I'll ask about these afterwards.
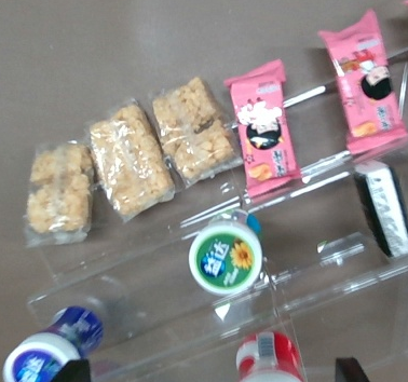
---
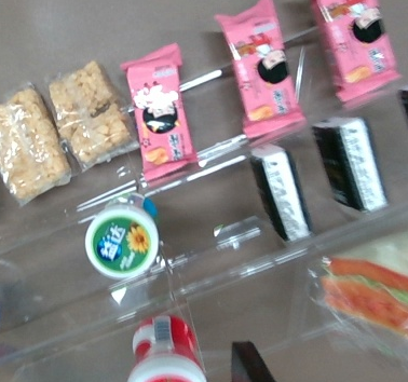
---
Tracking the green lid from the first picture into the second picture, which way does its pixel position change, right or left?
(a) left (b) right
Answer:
(a) left
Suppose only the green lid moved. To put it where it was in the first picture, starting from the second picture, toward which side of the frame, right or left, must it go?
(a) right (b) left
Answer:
(a) right
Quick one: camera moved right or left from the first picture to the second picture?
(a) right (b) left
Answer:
(a) right
